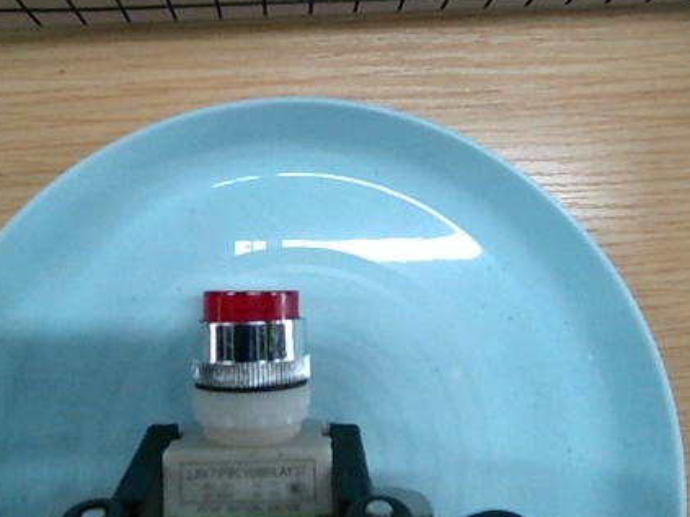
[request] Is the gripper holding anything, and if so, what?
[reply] A push button switch with a red top
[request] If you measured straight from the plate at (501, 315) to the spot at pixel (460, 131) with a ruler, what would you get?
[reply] 5.3 cm
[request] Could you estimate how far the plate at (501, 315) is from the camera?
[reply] 17.3 cm
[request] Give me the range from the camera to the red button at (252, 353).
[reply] 14.3 cm
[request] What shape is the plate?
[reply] Round
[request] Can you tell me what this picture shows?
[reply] A red-topped push button switch sits between dark gripper fingers above a light blue plate on a wood-grain table.
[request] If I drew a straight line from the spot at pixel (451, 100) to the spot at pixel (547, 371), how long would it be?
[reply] 7.9 cm
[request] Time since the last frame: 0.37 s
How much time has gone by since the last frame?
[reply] It has been 0.37 s since the last frame.
